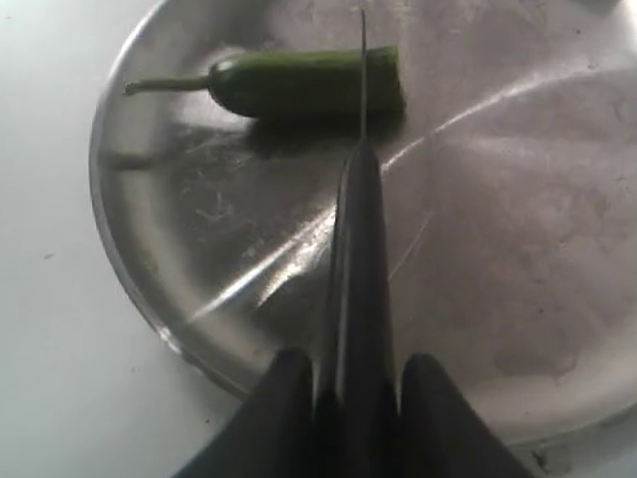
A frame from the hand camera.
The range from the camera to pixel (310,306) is 24 cm.
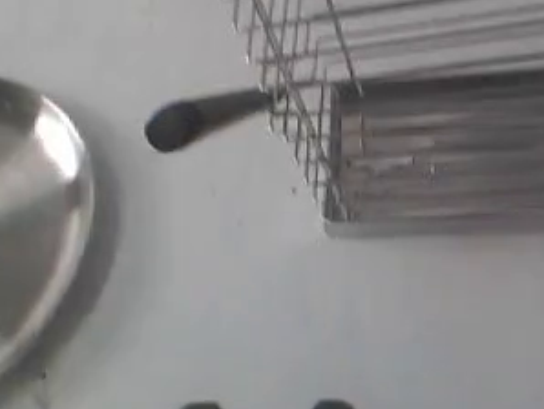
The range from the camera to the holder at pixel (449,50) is 55 cm.
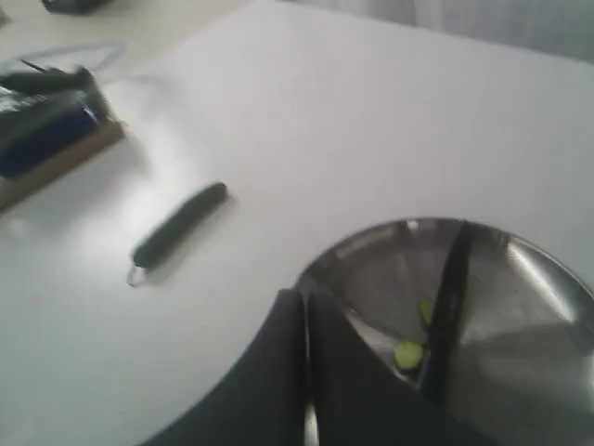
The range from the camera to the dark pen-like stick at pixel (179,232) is 54 cm.
